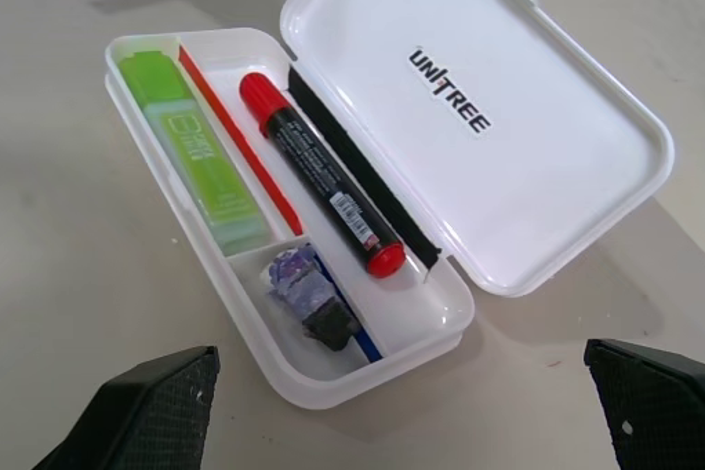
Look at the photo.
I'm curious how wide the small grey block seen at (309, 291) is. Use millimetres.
19 mm.
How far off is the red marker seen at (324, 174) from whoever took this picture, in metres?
0.237 m.
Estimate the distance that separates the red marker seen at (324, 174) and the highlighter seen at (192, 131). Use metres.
0.057 m.
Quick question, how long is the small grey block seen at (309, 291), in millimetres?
42 mm.
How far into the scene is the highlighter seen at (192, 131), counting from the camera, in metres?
0.222 m.
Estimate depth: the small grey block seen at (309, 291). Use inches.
7.8 in.
